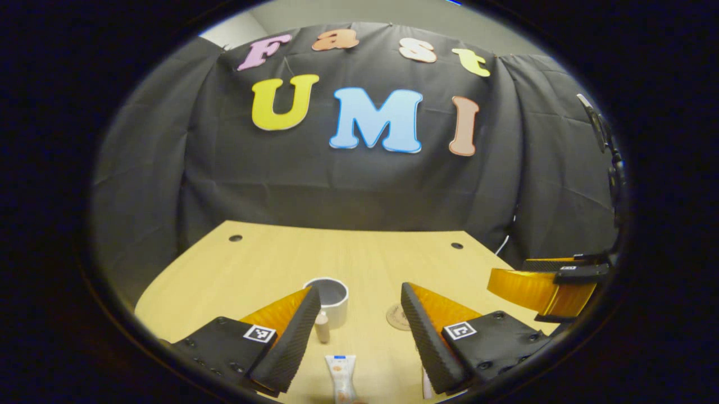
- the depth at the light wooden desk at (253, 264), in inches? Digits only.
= 17.8
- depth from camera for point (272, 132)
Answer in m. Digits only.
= 0.620
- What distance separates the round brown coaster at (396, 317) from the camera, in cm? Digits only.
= 32.9
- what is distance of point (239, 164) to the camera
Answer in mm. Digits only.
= 650
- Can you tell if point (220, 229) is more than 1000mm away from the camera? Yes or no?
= No
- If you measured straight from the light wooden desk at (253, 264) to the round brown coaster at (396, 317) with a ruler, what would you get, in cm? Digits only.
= 43.3
